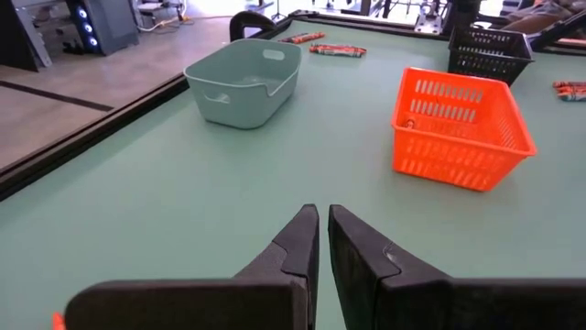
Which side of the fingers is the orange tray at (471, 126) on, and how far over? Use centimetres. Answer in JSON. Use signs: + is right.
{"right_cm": 21.0}

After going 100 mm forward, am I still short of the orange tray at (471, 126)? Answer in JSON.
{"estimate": true}

